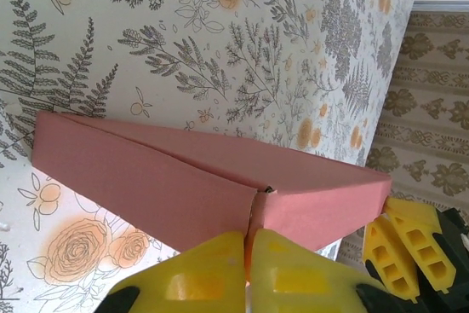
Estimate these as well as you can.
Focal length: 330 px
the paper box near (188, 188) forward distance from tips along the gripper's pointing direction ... 2.0cm
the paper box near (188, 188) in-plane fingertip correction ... Left 1.9cm, up 0.6cm
